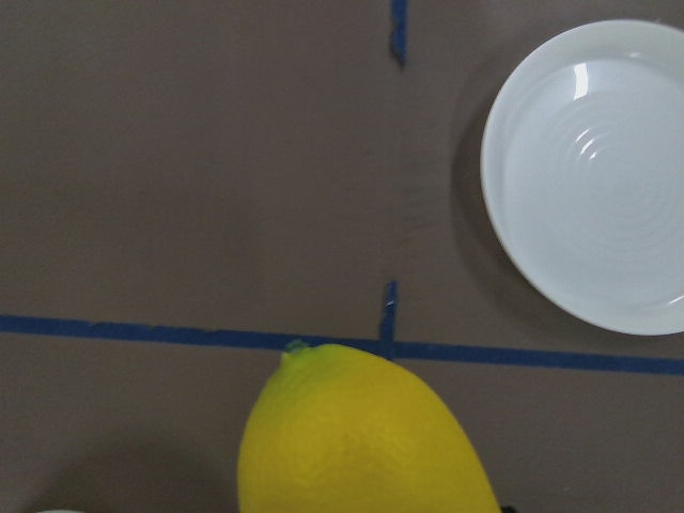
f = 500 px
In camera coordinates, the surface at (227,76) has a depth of 29.3cm.
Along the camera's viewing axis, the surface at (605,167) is 30.0cm out.
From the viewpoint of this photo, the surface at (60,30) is 28.8cm away.
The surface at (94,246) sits 28.4cm from the camera.
